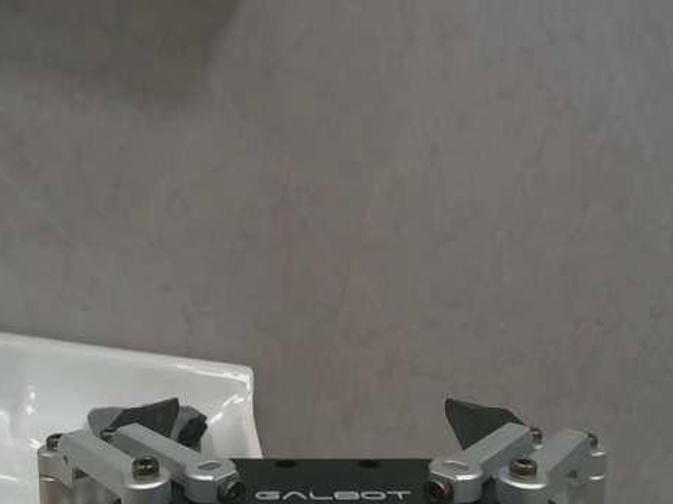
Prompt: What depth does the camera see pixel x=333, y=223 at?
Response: 23.1 inches

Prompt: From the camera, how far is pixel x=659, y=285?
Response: 28.1 inches

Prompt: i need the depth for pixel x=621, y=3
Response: 24.3 inches

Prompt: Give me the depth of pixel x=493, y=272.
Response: 25.6 inches

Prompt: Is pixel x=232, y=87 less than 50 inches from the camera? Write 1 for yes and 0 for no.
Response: 1

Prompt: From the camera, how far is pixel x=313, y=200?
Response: 22.6 inches

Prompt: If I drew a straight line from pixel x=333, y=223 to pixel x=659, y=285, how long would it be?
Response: 16.6 inches

